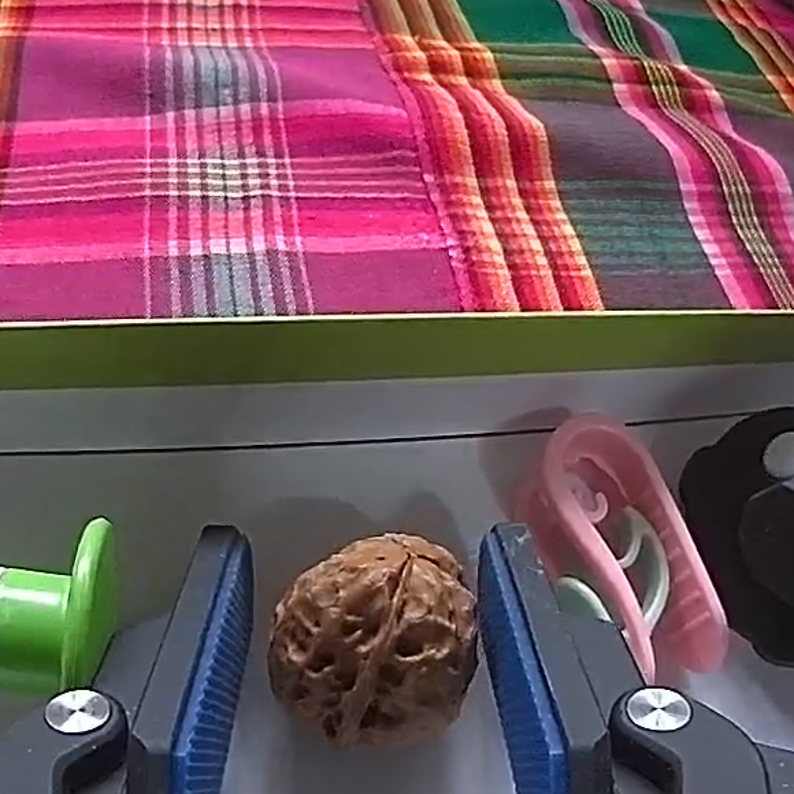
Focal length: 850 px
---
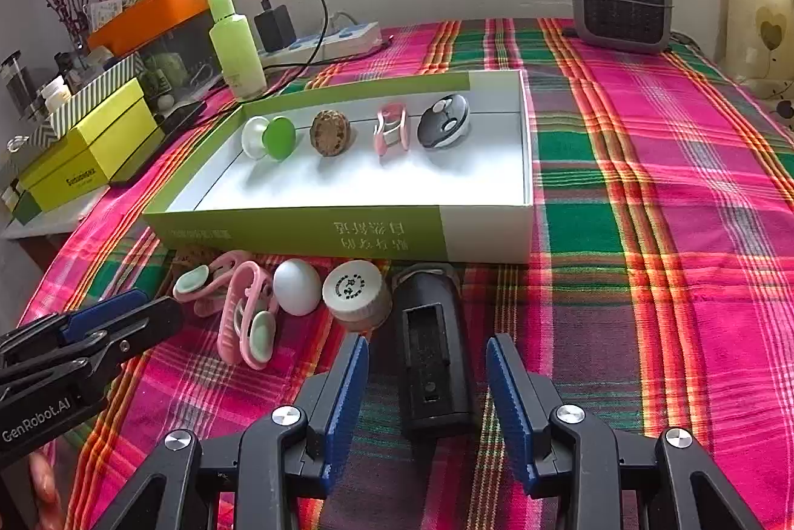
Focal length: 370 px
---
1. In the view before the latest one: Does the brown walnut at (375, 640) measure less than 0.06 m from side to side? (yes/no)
yes
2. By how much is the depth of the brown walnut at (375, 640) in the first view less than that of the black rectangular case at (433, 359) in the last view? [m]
0.022 m
